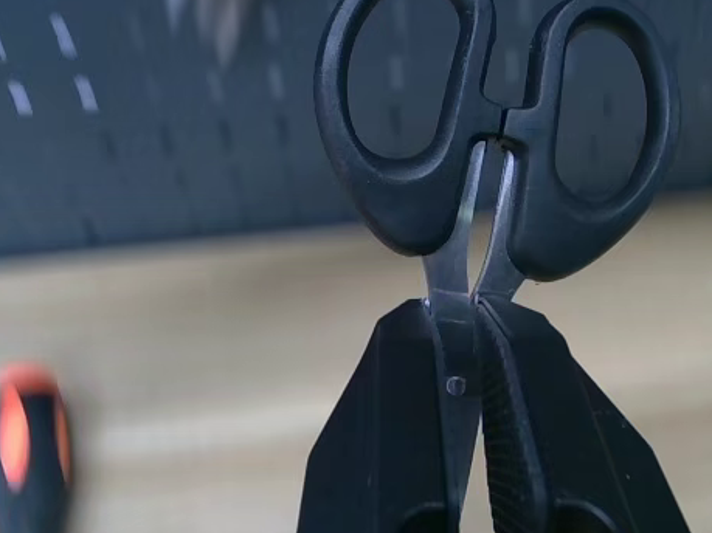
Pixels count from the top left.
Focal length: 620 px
[request] What is the distance between the camera and the spot at column 19, row 239 (mm)? Answer in a sentence.
[reply] Looking through the camera, the spot at column 19, row 239 is about 300 mm away.
[request] How much distance separates the camera from the black-and-orange screwdriver at column 28, row 491 (mm)? Answer in a sentence.
[reply] The black-and-orange screwdriver at column 28, row 491 has a depth from the camera of 212 mm.
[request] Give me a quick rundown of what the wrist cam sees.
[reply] Black gripper jaws are closed around a pair of black-handled scissors, with the handles pointing away from the gripper. Behind them is a blurry light wood-toned surface and a dark panel with rows of slots. A black-and-orange handle of some tool is partly in view at the lower left.
[request] What's the depth of the spot at column 553, row 405 in this frame (mm)? Answer in a sentence.
[reply] In this image, the depth of the spot at column 553, row 405 is roughly 68 mm.
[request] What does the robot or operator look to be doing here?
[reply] It seems to be moving a pair of scissors held in the gripper, possibly to or from the dark slotted panel.
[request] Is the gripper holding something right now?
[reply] Yes, it is.
[request] Tell me how much more distant the spot at column 256, row 405 is than the small black-handled scissors at column 492, row 109. Measure in mm. Answer in a sentence.
[reply] The spot at column 256, row 405 sits deeper in the scene than the small black-handled scissors at column 492, row 109, by 146 mm.
